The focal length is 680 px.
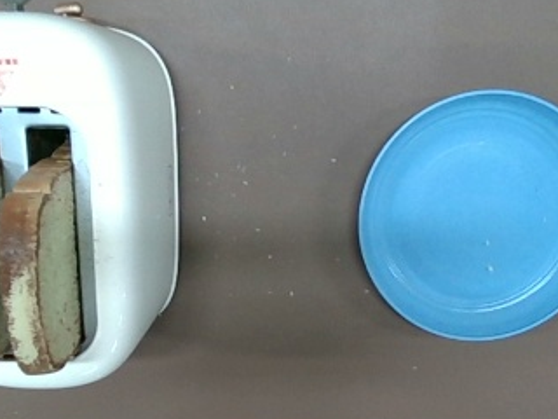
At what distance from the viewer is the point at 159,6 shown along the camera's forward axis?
0.530 m

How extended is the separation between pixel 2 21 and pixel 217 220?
0.759 feet

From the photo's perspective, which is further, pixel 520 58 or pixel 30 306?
pixel 520 58

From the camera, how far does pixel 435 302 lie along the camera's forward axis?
55.6cm

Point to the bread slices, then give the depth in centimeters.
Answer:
[4,262], 32.2 centimeters

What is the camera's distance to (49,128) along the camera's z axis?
0.404m

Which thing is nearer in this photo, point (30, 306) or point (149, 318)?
point (30, 306)

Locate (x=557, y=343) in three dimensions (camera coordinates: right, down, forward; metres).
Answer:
(0.240, 0.115, 0.570)

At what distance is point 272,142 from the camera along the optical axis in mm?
546

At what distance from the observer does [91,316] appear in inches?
15.95

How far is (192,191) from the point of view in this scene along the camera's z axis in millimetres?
553

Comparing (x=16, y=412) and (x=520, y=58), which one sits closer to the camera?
(x=520, y=58)

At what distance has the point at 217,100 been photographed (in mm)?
541

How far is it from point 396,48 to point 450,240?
15.8 cm

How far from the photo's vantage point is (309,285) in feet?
1.852

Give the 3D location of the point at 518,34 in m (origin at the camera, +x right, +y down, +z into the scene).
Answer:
(0.184, -0.133, 0.530)

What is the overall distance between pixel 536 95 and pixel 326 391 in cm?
29.9

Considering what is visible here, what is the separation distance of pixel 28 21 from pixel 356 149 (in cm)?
26.3
